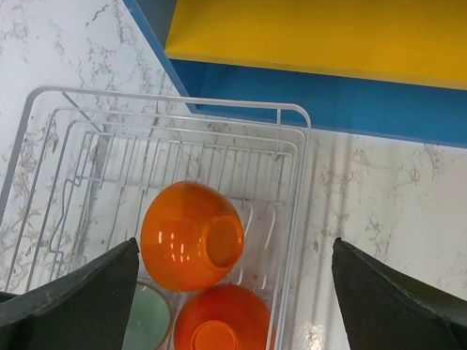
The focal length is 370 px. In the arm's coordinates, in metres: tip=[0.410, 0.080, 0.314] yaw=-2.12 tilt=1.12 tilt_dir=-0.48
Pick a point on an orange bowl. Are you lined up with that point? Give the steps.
Orange bowl: at (191, 232)
Going straight down, the gripper lands at: (271, 278)
Offset right in the picture ≈ -0.066 m
Offset up in the picture ≈ 0.037 m
Picture right, in the arm's axes = (cos(yaw), sin(yaw)) = (cos(-2.12), sin(-2.12)) = (-0.522, -0.853)
Picture up, in the arm's axes = (-sin(yaw), cos(yaw)) = (0.853, -0.522)
Move = offset right × picture right + offset up × picture up = -0.066 × (-0.522, -0.853) + 0.037 × (0.853, -0.522) = (0.066, 0.037) m
New position = tip + move = (0.410, 0.080) + (0.066, 0.037) = (0.476, 0.117) m
Distance to move = √(0.066² + 0.037²) = 0.076 m
Lined up (within 0.02 m)? 0.076 ≥ 0.02, so no
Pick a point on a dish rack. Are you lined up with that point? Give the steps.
Dish rack: at (95, 156)
Going straight down, the gripper lands at: (271, 278)
Offset right in the picture ≈ -0.235 m
Offset up in the picture ≈ 0.163 m
Picture right, in the arm's axes = (cos(yaw), sin(yaw)) = (cos(-2.12), sin(-2.12)) = (-0.522, -0.853)
Picture up, in the arm's axes = (-sin(yaw), cos(yaw)) = (0.853, -0.522)
Move = offset right × picture right + offset up × picture up = -0.235 × (-0.522, -0.853) + 0.163 × (0.853, -0.522) = (0.262, 0.115) m
New position = tip + move = (0.410, 0.080) + (0.262, 0.115) = (0.672, 0.195) m
Distance to move = √(0.262² + 0.115²) = 0.286 m
Lined up (within 0.02 m)? 0.286 ≥ 0.02, so no
